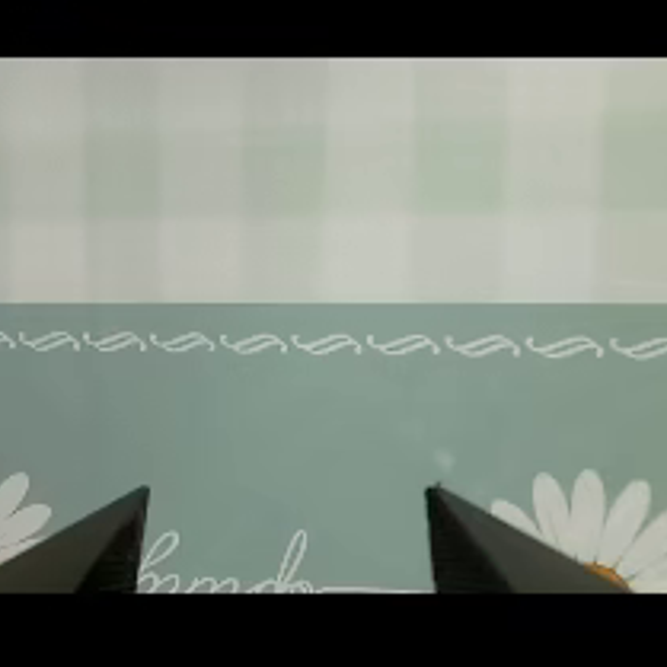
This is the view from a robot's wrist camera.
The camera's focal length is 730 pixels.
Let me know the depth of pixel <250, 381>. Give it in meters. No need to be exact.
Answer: 0.35 m
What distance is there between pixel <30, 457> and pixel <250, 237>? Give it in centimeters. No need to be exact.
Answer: 16 cm
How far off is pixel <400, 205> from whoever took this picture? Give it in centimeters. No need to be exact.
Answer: 34 cm
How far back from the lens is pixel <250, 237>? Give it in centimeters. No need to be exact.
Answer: 34 cm
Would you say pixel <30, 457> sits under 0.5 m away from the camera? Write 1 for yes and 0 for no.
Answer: 1
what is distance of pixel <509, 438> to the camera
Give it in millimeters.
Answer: 336 mm
